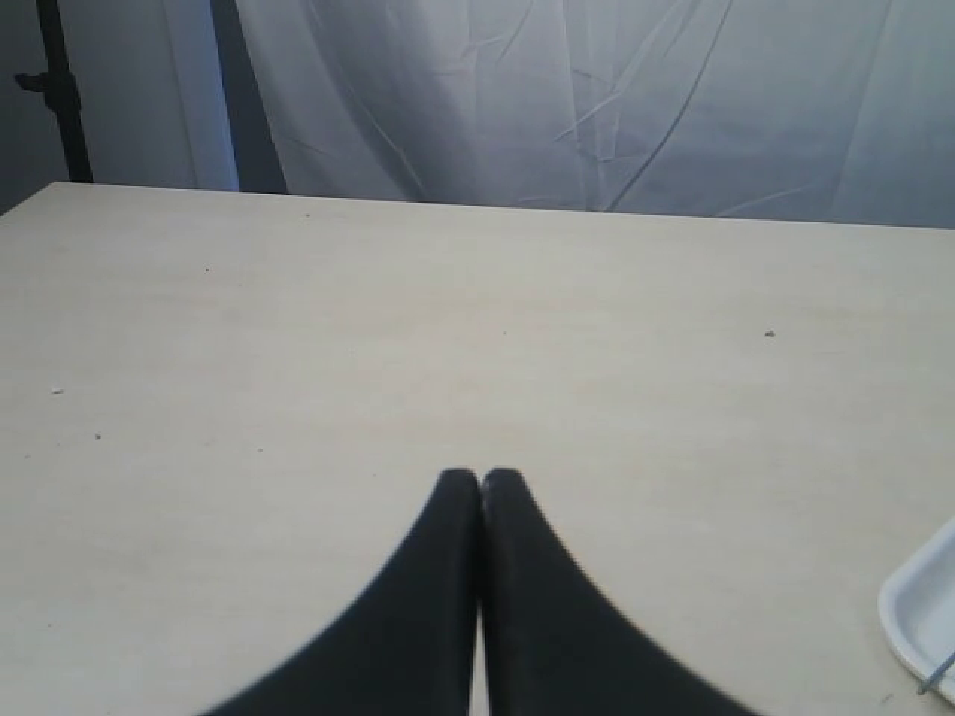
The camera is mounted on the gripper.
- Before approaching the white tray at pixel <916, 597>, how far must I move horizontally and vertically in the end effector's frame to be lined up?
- Right by 189 millimetres, then down by 151 millimetres.
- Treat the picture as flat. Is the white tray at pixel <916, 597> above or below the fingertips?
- Below.
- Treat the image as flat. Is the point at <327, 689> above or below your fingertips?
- Below.
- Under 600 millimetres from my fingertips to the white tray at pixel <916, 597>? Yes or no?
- Yes.
